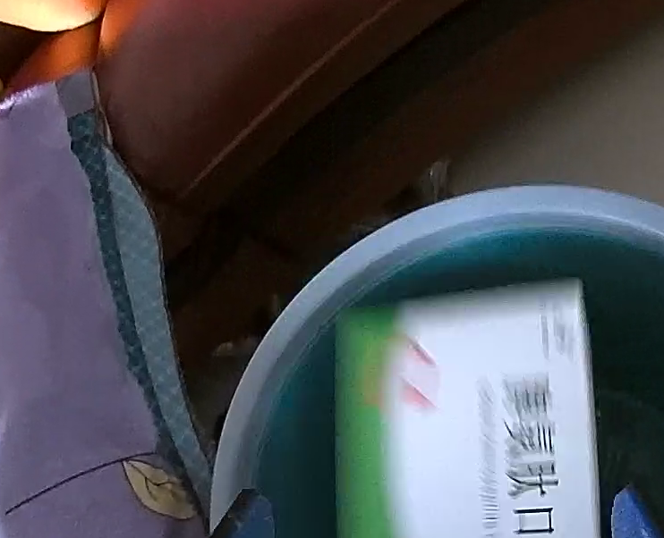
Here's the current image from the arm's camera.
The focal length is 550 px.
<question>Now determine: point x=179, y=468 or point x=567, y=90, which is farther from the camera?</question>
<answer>Point x=567, y=90.</answer>
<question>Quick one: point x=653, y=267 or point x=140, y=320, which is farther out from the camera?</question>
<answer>Point x=140, y=320.</answer>
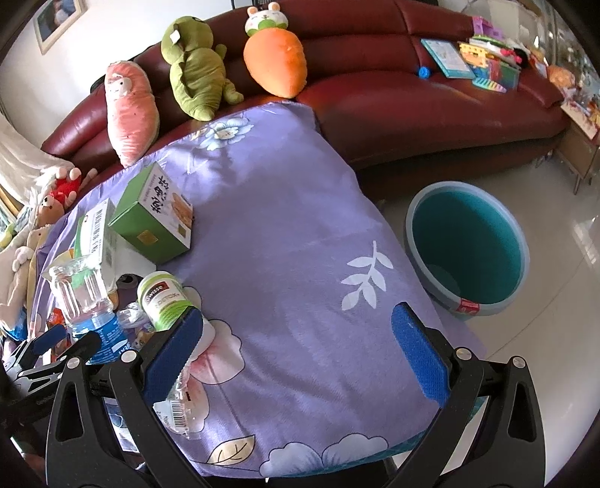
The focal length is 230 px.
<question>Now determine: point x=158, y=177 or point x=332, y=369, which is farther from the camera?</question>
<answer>Point x=158, y=177.</answer>
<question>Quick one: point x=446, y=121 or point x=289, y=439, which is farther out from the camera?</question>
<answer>Point x=446, y=121.</answer>
